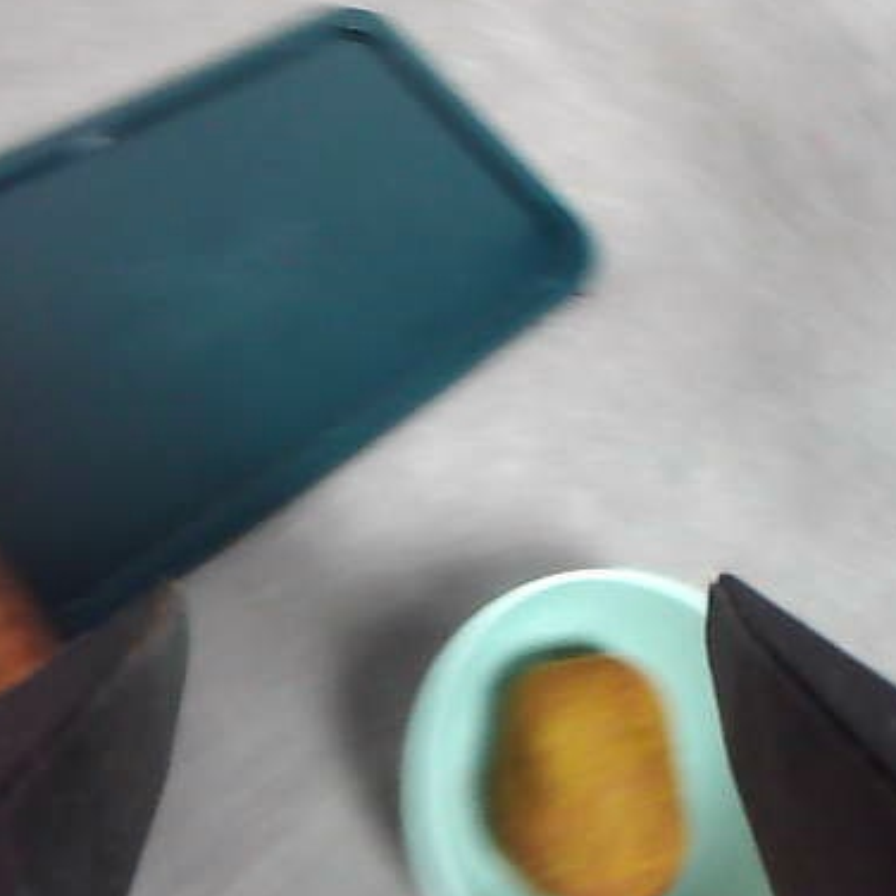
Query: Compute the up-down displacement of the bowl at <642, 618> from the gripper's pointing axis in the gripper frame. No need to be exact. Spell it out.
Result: twelve centimetres down
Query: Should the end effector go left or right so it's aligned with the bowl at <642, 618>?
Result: right
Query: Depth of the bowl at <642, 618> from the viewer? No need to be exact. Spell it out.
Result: thirty-three centimetres
